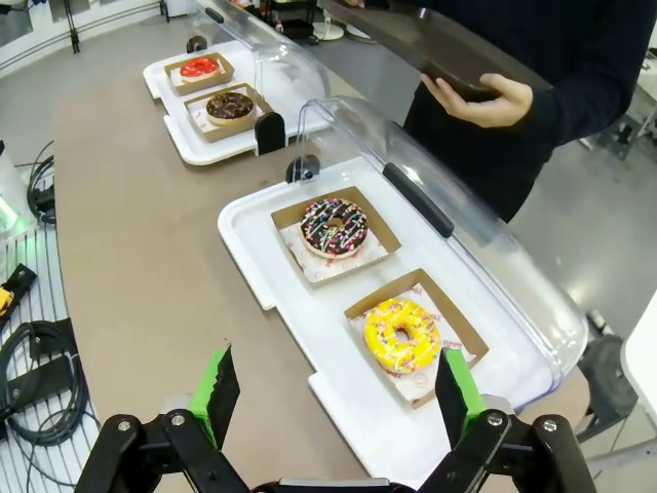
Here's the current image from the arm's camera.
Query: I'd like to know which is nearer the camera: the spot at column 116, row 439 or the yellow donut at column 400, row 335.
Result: The spot at column 116, row 439
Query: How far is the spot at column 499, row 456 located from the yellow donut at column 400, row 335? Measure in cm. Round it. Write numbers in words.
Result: Thirty-seven centimetres
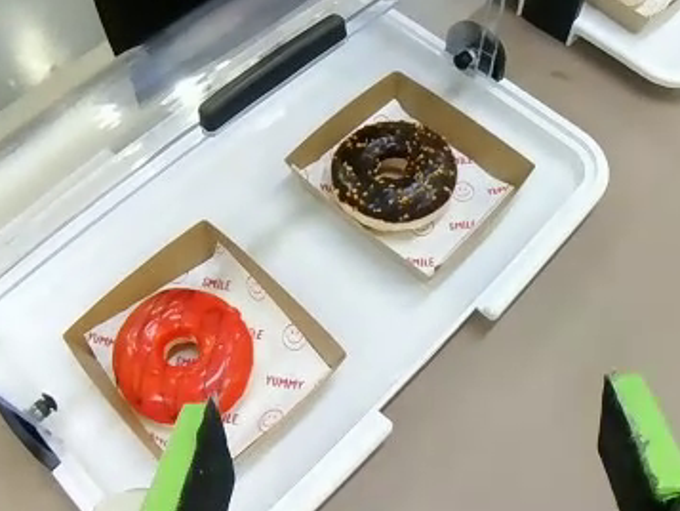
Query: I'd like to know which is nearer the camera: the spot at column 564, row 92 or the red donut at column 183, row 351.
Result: The red donut at column 183, row 351
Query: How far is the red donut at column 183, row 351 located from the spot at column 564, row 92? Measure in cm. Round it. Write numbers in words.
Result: Thirty-nine centimetres
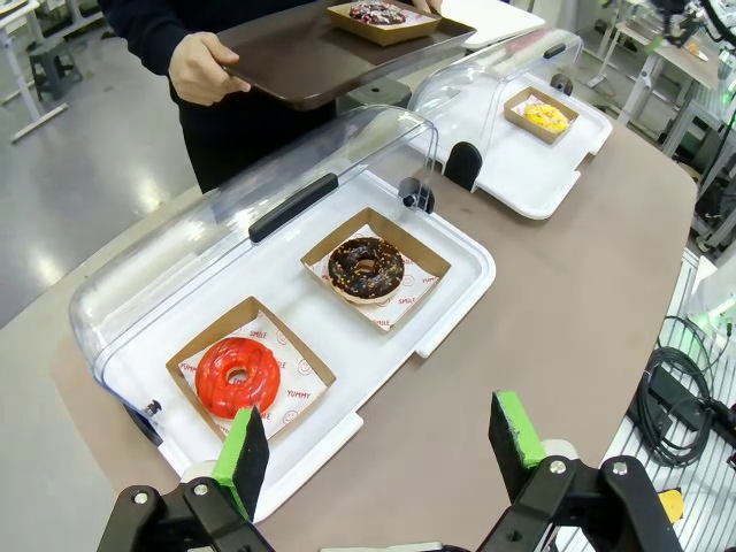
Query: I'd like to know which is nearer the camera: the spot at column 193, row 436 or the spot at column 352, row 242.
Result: The spot at column 193, row 436
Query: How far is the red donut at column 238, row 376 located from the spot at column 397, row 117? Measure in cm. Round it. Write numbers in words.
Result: Thirty-three centimetres
